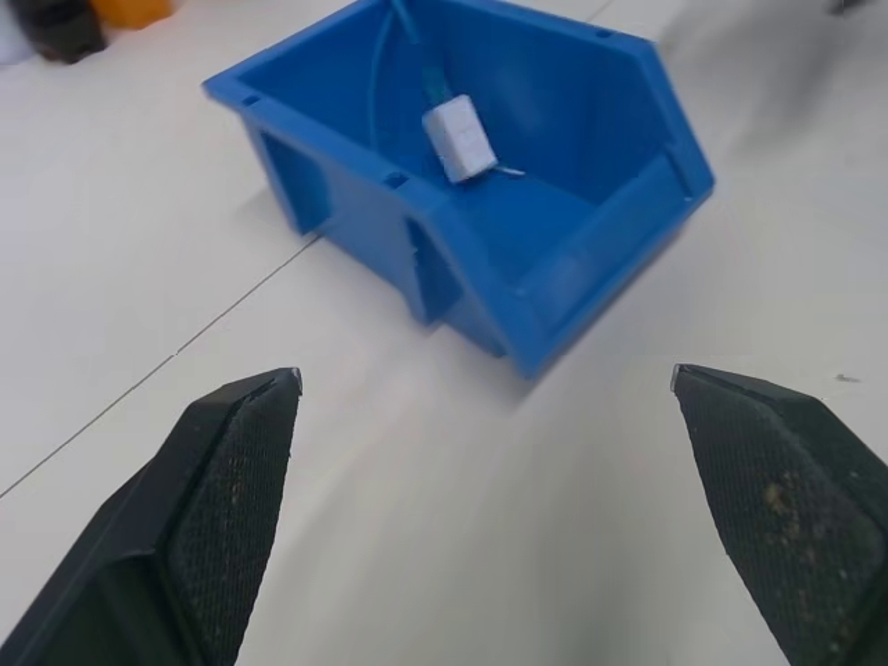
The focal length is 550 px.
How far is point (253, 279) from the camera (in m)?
0.277
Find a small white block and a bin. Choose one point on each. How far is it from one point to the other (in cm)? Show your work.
Small white block: pixel (454, 131), depth ≈ 27.2 cm
Bin: pixel (454, 253), depth ≈ 17.1 cm
Offset in the image plane ≈ 7.6 cm
Depth offset = 27.2 − 17.1 = 10.1 cm
Distance = √(offset in the image plane² + depth offset²) = √(7.6² + 10.1²) = 12.6 cm
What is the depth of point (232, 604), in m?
0.070
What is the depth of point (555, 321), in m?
0.191
